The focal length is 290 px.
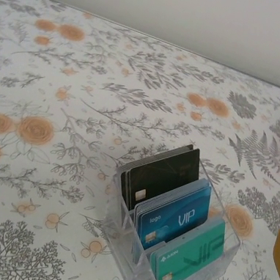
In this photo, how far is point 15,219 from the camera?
25.8 centimetres

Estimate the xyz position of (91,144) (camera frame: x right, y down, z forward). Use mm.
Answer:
(-58, 5, 339)

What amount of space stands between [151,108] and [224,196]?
0.507ft

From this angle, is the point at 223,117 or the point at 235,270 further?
the point at 223,117

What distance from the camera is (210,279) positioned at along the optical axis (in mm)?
290

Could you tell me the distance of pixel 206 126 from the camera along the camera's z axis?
439 millimetres

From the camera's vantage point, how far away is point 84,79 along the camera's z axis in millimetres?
397

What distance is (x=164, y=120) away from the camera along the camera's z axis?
1.345 feet

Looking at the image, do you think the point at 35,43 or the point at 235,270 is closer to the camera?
the point at 235,270

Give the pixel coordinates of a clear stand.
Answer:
[171,237]

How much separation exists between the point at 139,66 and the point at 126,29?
103mm

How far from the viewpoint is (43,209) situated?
27.3cm

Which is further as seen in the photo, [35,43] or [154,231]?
[35,43]

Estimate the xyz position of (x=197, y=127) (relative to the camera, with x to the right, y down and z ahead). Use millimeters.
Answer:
(85, -19, 429)

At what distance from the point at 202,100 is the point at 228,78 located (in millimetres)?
113

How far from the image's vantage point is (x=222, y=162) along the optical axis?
406 mm

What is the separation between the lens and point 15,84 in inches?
13.63

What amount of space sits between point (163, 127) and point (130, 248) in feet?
0.636
